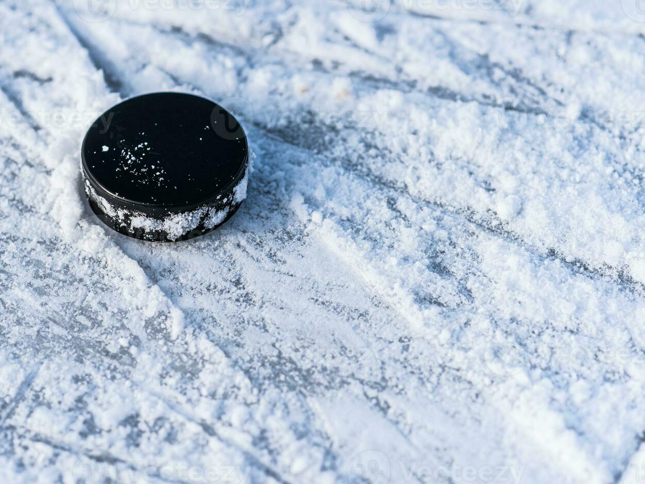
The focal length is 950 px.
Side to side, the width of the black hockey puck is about 7.6 cm.
